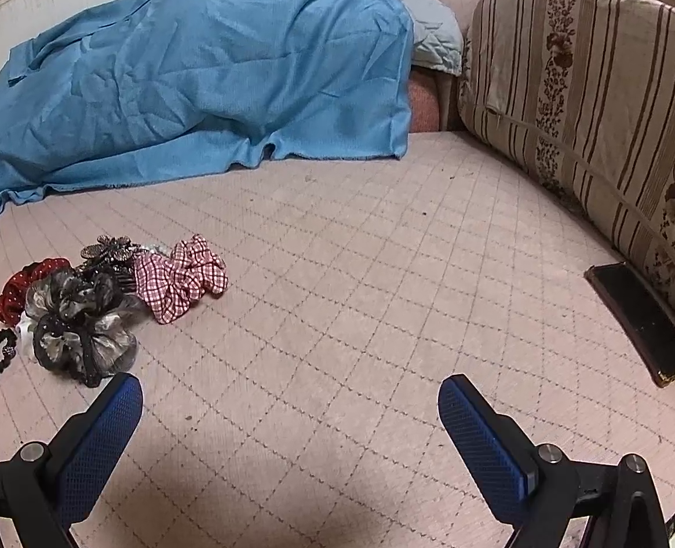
The point at 279,233 — depth? (in centimeters) Tell me briefly.

Somewhere near 37.4 centimetres.

Please report the distance between the lens and the point at 375,417. (in centimeters) Tell me briefly.

Approximately 21.6 centimetres.

How much depth separates the point at 426,459 from the point at 142,3? (in centimeters) Tell me briefly.

Around 33.9 centimetres deeper.

Using depth, how far is the point at 256,521 from the point at 453,531? (in centimeters) Tell me briefly.

About 11.2 centimetres, straight-line.

The point at 320,526 — depth? (in centimeters) Answer in a sentence.

I'd say 16.0 centimetres.

What's the depth of the point at 256,521 in this frame? (in centimeters) Answer in a sentence.

The camera is 16.0 centimetres from the point at 256,521.

What's the z-distance of the point at 453,531 from the camera? (in centimeters) Tell me briefly.

15.5 centimetres from the camera.

